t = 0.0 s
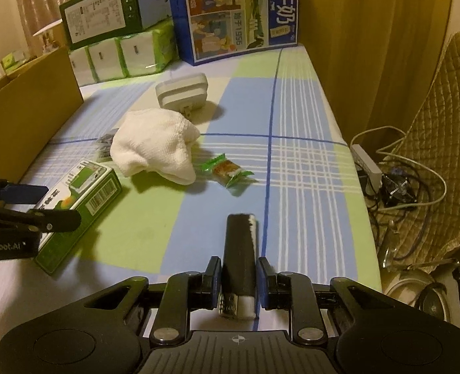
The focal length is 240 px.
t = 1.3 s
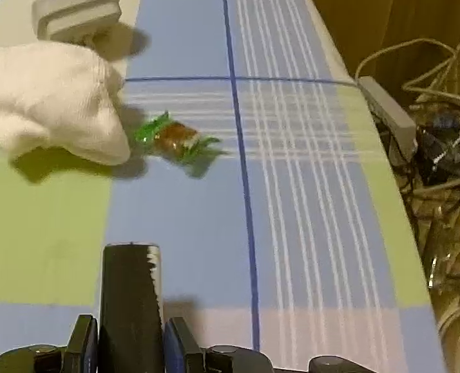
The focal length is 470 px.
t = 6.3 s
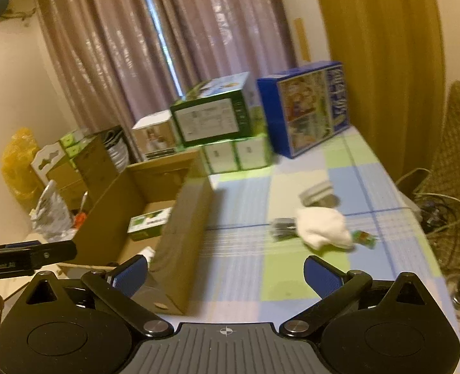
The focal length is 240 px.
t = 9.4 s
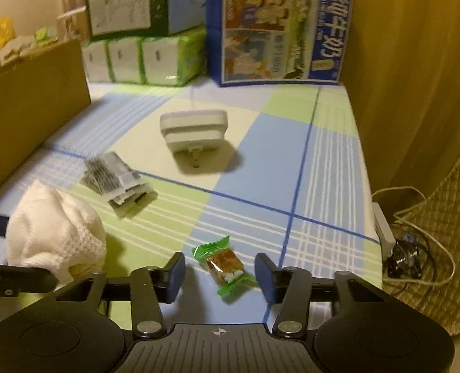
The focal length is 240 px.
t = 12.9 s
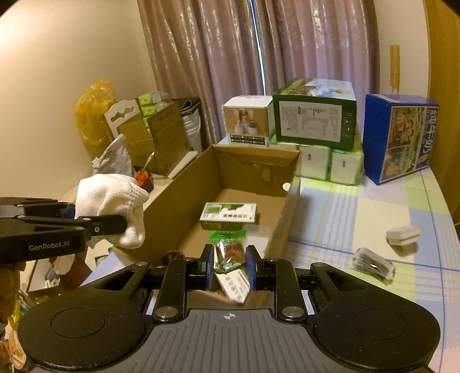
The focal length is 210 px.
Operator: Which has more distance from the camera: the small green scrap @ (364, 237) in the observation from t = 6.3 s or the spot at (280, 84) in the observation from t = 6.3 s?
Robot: spot at (280, 84) in the observation from t = 6.3 s
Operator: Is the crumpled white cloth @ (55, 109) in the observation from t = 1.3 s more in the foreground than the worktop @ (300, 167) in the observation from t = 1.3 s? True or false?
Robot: true
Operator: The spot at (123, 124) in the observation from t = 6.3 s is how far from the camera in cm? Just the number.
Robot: 170
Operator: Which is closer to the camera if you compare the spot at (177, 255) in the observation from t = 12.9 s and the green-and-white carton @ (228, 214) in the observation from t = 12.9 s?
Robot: spot at (177, 255) in the observation from t = 12.9 s
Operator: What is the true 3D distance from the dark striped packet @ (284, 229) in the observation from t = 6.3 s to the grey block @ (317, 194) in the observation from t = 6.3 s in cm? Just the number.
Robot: 9
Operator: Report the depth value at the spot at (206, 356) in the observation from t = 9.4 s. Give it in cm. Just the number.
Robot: 5
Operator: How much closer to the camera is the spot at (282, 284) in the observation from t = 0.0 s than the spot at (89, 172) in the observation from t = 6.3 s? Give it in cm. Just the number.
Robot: 116
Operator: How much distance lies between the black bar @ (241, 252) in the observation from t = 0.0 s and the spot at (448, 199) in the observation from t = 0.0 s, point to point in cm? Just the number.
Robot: 60
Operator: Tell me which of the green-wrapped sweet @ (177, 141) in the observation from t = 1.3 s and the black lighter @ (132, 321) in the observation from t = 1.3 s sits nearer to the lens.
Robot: black lighter
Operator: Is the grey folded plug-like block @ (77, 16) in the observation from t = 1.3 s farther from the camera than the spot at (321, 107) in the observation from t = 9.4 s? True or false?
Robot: false
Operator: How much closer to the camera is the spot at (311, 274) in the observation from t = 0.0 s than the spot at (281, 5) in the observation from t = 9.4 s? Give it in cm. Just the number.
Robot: 16
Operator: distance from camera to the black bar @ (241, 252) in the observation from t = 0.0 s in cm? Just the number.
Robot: 15
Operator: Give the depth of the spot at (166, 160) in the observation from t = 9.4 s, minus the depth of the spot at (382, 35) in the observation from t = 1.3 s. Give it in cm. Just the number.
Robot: -60
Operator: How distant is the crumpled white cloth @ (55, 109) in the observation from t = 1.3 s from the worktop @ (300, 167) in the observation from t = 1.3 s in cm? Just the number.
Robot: 14
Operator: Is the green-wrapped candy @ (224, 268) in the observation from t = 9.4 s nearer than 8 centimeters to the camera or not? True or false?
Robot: false
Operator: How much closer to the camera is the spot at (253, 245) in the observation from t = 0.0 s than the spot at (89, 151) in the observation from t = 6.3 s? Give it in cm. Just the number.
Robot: 114
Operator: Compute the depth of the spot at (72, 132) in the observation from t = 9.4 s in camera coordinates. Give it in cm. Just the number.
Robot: 30
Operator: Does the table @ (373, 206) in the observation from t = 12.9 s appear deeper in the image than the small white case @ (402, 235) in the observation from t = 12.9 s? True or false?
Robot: true
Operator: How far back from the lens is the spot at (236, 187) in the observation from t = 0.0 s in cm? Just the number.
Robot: 23
